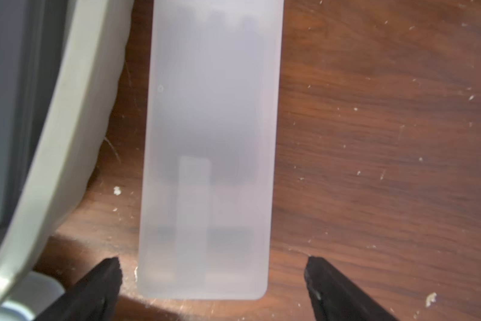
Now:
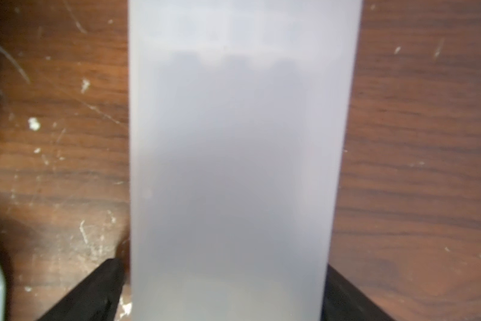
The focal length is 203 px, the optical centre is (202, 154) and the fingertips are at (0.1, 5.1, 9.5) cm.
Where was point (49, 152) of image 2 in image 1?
[123, 212]
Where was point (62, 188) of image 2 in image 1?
[125, 239]
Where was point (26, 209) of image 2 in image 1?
[95, 252]
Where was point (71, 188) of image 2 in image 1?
[131, 240]
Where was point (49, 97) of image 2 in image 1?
[132, 174]
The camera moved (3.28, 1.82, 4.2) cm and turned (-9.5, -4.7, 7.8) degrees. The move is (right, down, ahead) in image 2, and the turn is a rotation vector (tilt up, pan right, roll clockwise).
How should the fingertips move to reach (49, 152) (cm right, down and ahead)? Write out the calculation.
In image 1: (123, 212)
Lens distortion: small
With the camera's turn undone = (123, 212) rotated by (9.5, 4.7, -7.8) degrees = (150, 184)
Parallax in x = 150 - 49 = 101 px
Pixels from centre = 150 - 202 = -52 px
Depth = (focal length × move right - pixels from centre × move ahead) / parallax = (203 × 3.28 - (-52) × 4.2) / 101 = (665.84 - (-218.4)) / 101 = 884.24 / 101 = 8.8 cm
Right of the camera = (x - centre x) × depth / focal length = (49 - 202) × 8.8 / 203 = -6.6 cm
Down from the camera = (y - centre y) × depth / focal length = (152 - 154) × 8.8 / 203 = -0.1 cm
Offset = (right, down, depth) - fingertips = (-6.6, -0.1, 8.8) - (0.1, 5.1, 9.5) = (-6.7, -5.2, -0.7) cm
Is that point where the fingertips would close? no
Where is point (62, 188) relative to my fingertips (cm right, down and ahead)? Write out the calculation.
In image 1: (125, 239)
Lens distortion: small
With the camera's turn undone = (125, 239) rotated by (9.5, 4.7, -7.8) degrees = (156, 208)
Parallax in x = 156 - 62 = 94 px
Pixels from centre = 156 - 202 = -46 px
Depth = (focal length × move right - pixels from centre × move ahead) / parallax = (203 × 3.28 - (-46) × 4.2) / 94 = (665.84 - (-193.2)) / 94 = 859.04 / 94 = 9.1 cm
Right of the camera = (x - centre x) × depth / focal length = (62 - 202) × 9.1 / 203 = -6.3 cm
Down from the camera = (y - centre y) × depth / focal length = (188 - 154) × 9.1 / 203 = 1.5 cm
Offset = (right, down, depth) - fingertips = (-6.3, 1.5, 9.1) - (0.1, 5.1, 9.5) = (-6.4, -3.6, -0.4) cm
Is that point where the fingertips would close? no
